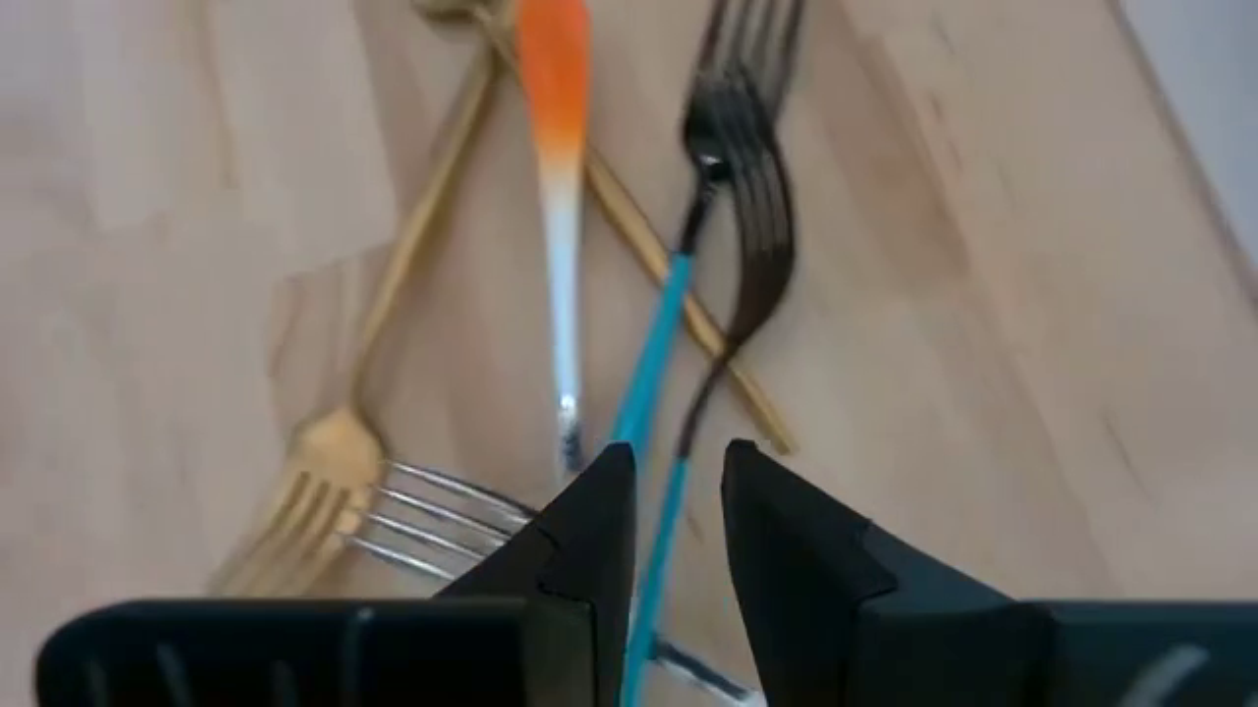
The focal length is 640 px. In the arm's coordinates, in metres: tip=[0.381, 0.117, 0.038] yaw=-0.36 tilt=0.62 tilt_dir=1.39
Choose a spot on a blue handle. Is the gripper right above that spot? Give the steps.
Blue handle: at (665, 531)
Spot straight below the gripper: (691, 480)
Offset right in the image ≈ -0.006 m
Offset up in the image ≈ -0.012 m
Image right, in the arm's axes = (cos(yaw), sin(yaw)) = (cos(-0.36), sin(-0.36)) = (0.936, -0.352)
Image up, in the arm's axes = (-sin(yaw), cos(yaw)) = (0.352, 0.936)
Move = offset right * image right + offset up * image up = -0.006 * (0.936, -0.352) + (-0.012) * (0.352, 0.936) = (-0.010, -0.009) m
New position = tip + move = (0.381, 0.117) + (-0.010, -0.009) = (0.371, 0.108) m
Length of the move = sqrt((-0.010)^2 + (-0.009)^2) = 0.013 m
Lined up (within 0.02 m)? 0.013 < 0.02, so yes
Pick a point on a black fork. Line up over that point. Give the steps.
Black fork: at (736, 108)
Spot straight below the gripper: (691, 480)
Offset right in the image ≈ 0.015 m
Offset up in the image ≈ 0.101 m
Image right, in the arm's axes = (cos(yaw), sin(yaw)) = (cos(-0.36), sin(-0.36)) = (0.936, -0.352)
Image up, in the arm's axes = (-sin(yaw), cos(yaw)) = (0.352, 0.936)
Move = offset right * image right + offset up * image up = 0.015 * (0.936, -0.352) + 0.101 * (0.352, 0.936) = (0.050, 0.089) m
New position = tip + move = (0.381, 0.117) + (0.050, 0.089) = (0.431, 0.206) m
Length of the move = sqrt(0.050^2 + 0.089^2) = 0.102 m
Lined up before moving (within 0.02 m)? 0.102 >= 0.02, so no
